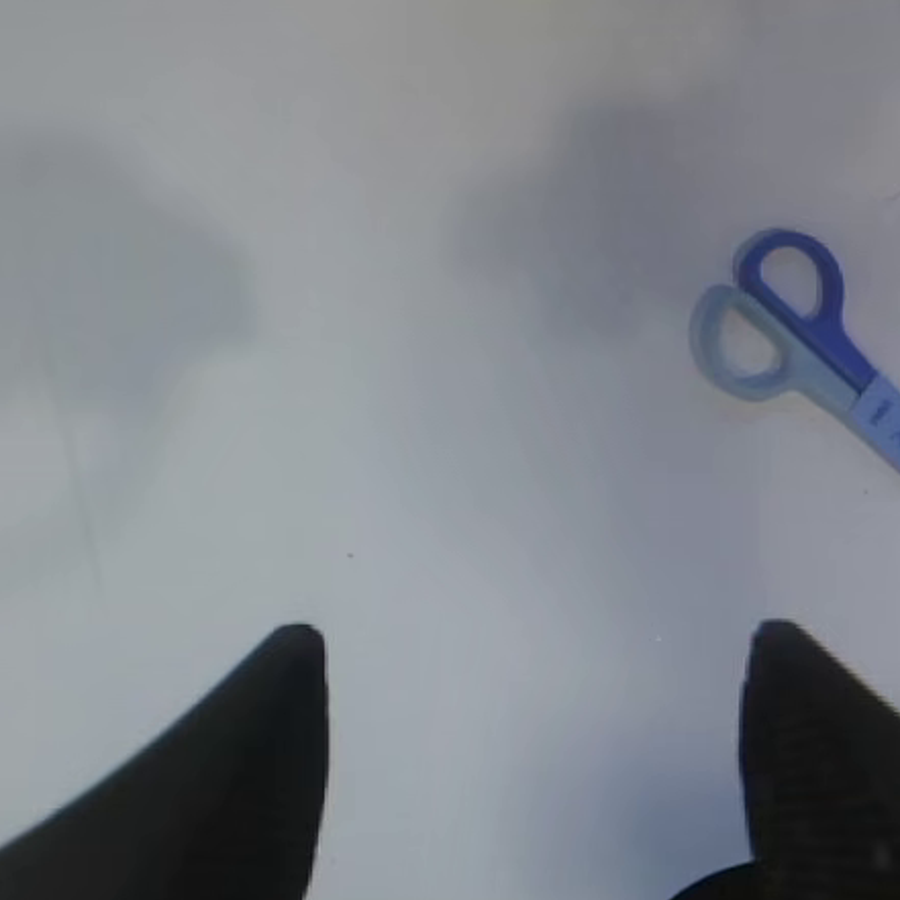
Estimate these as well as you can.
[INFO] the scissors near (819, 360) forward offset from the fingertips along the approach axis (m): 0.18
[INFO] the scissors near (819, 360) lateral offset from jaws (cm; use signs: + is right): 9
